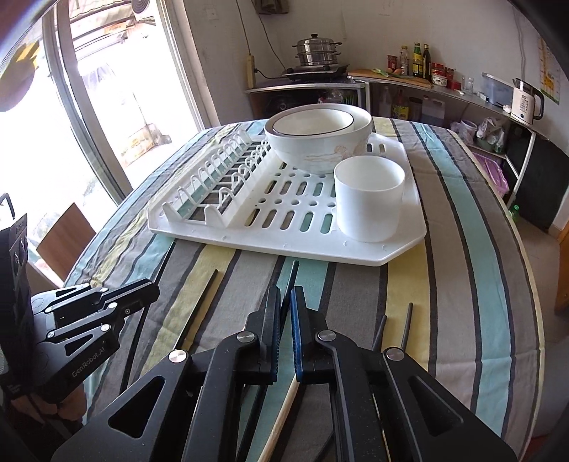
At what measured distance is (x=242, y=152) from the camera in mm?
397

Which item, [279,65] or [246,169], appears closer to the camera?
[246,169]

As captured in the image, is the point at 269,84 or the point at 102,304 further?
the point at 269,84

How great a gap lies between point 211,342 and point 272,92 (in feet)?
4.877

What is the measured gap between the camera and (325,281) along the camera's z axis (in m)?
0.195

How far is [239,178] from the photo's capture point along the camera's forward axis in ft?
1.058

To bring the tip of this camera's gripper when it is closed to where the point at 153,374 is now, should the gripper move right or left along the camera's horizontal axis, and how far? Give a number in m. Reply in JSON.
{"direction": "left", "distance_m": 0.043}

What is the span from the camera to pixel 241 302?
19.6 centimetres

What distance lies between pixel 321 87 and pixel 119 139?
2947 mm

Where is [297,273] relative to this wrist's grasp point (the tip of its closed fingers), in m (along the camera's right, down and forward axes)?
(0.012, -0.003, 0.077)

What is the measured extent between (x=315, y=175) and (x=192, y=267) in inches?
8.13

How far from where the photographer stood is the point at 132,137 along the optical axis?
8.681 feet

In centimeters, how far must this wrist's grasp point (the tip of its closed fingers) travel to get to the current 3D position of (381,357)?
7.4

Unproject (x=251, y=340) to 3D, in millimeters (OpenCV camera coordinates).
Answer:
(-12, 37, 73)

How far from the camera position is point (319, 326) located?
0.085 meters

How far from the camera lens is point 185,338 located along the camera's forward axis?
17.8cm

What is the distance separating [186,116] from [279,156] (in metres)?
1.169

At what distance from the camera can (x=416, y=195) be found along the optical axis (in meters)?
0.221

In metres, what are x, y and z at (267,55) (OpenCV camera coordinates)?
(-0.107, -1.275, 1.127)

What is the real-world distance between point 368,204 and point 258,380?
15.3cm

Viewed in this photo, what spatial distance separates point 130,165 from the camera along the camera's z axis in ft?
9.237

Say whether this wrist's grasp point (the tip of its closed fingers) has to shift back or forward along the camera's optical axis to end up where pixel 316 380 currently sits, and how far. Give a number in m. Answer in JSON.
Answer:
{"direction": "back", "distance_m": 0.065}

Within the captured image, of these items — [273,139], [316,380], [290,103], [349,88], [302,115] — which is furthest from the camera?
[290,103]

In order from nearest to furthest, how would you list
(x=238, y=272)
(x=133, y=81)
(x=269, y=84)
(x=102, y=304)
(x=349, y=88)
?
(x=102, y=304)
(x=238, y=272)
(x=349, y=88)
(x=269, y=84)
(x=133, y=81)

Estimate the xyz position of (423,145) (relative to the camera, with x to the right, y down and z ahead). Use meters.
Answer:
(0.271, -0.180, 0.333)

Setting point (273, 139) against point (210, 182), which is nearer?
point (273, 139)

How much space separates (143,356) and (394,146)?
1.490 ft
